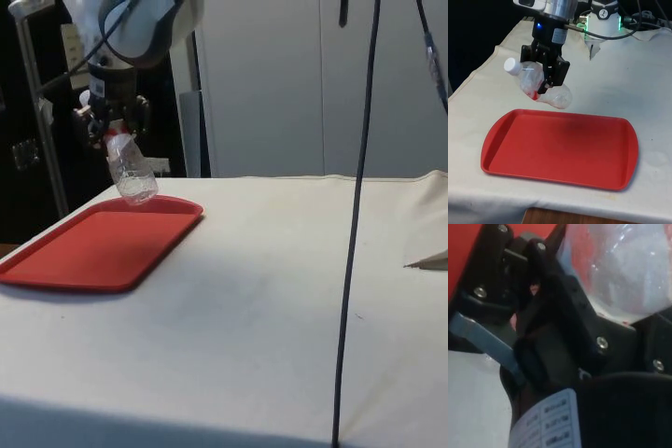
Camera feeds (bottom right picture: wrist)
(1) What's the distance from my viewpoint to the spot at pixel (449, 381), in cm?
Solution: Maybe 44.2 centimeters.
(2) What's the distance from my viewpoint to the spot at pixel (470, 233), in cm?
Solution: Its depth is about 38.8 centimeters.
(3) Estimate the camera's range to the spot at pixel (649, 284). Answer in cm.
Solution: The spot at pixel (649, 284) sits about 17.6 centimeters away.
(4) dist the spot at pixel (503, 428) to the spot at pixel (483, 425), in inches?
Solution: Estimated: 0.8 inches.
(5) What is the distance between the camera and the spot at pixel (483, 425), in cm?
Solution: Roughly 47.4 centimeters.
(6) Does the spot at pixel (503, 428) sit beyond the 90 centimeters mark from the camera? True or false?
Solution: false
